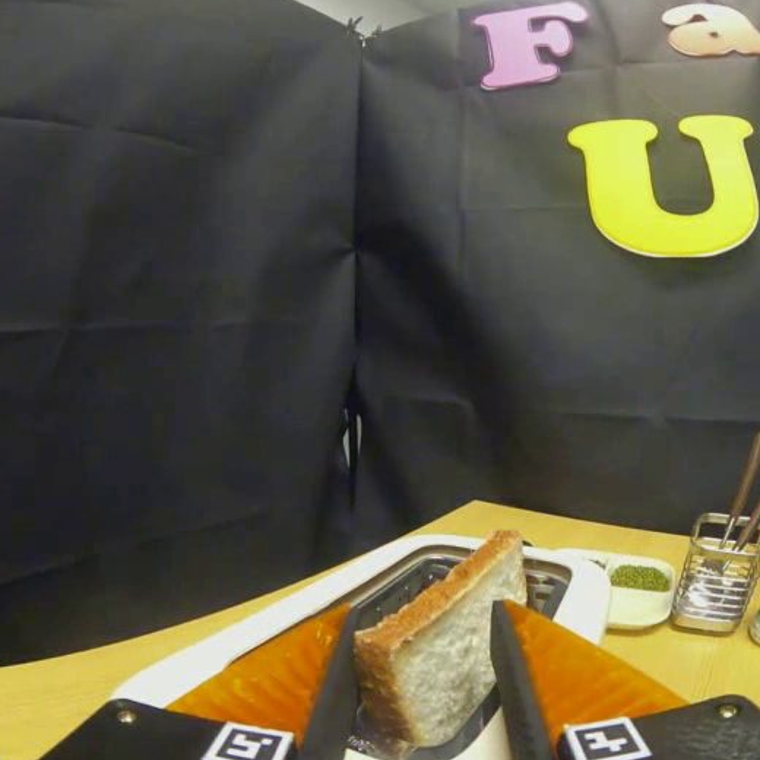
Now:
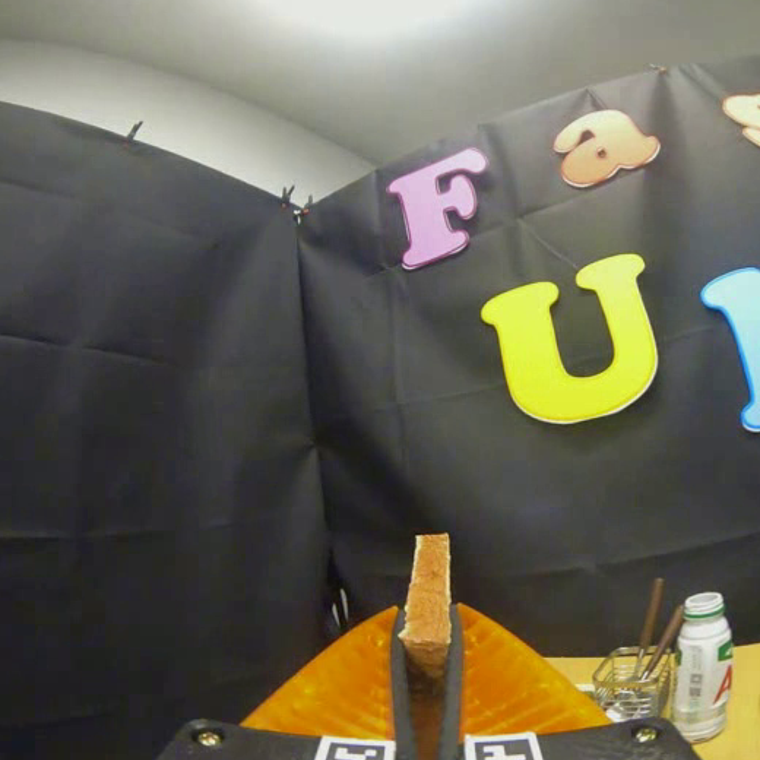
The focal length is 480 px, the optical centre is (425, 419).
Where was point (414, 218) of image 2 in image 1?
[499, 48]
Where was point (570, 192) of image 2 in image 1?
[677, 56]
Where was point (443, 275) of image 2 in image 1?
[527, 100]
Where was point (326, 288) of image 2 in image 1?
[390, 101]
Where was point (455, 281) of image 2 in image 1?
[540, 107]
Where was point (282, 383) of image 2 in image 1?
[328, 185]
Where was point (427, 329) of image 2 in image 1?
[503, 144]
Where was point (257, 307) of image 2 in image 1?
[312, 107]
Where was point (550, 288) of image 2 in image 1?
[648, 127]
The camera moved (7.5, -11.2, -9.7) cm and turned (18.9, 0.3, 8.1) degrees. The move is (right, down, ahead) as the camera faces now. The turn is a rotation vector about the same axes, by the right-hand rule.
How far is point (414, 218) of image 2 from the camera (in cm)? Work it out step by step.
Same point in image 1: (499, 48)
Lens distortion: too large to triangulate
Depth ≈ 112.9 cm
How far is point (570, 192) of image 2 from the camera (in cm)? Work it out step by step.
Same point in image 1: (677, 56)
Lens distortion: too large to triangulate
Depth ≈ 89.7 cm
